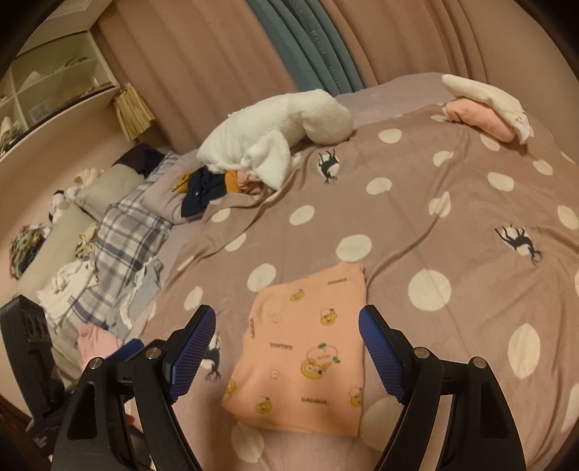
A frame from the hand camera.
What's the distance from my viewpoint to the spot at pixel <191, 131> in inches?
Roughly 48.9 inches.
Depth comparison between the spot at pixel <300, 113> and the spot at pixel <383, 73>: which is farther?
The spot at pixel <383, 73>.
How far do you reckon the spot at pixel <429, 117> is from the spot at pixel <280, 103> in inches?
Roughly 16.1 inches.
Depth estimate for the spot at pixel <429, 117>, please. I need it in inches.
Roughly 17.2 inches.
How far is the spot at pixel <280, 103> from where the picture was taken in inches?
Roughly 19.9 inches.
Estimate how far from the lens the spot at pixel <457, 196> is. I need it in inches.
Roughly 12.2 inches.
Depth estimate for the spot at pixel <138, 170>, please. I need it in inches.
Roughly 40.0 inches.
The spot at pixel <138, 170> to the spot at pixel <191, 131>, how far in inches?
Roughly 18.1 inches.
